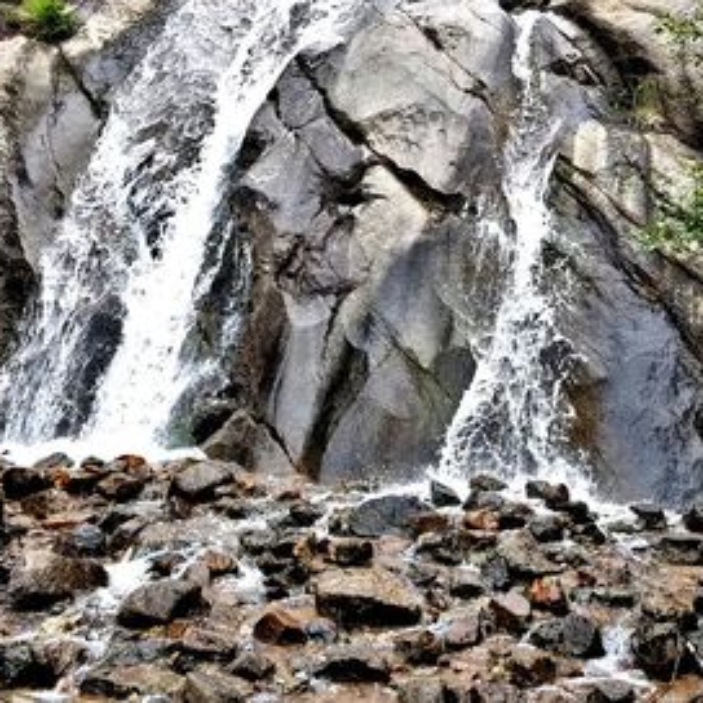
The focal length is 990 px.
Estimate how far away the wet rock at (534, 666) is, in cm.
689.5
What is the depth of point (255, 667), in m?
6.81
